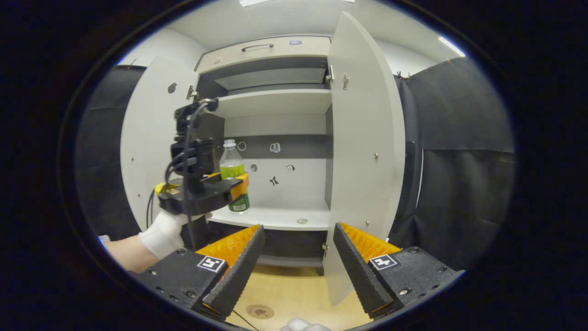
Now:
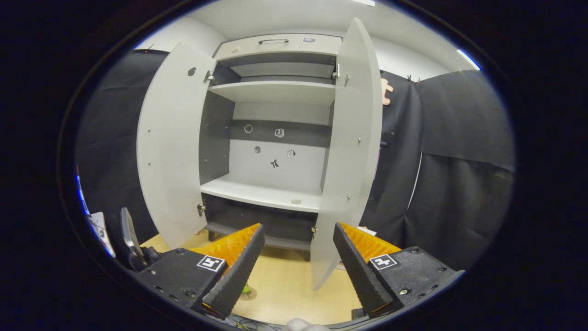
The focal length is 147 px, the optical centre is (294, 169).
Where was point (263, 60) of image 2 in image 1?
[249, 70]
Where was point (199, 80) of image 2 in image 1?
[182, 97]
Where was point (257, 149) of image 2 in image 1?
[253, 167]
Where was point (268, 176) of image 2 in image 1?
[269, 197]
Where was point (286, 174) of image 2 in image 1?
[287, 191]
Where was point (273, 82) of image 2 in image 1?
[262, 93]
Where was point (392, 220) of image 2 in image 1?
[402, 221]
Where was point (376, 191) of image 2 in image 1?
hidden
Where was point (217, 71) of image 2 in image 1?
[200, 86]
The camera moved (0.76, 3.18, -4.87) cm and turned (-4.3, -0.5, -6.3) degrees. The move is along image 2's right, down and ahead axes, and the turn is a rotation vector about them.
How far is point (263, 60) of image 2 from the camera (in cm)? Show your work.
In image 1: (249, 70)
Lens distortion: too large to triangulate
Estimated depth: about 45.1 cm
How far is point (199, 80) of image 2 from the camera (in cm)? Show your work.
In image 1: (182, 97)
Lens distortion: too large to triangulate
Estimated depth: about 34.4 cm
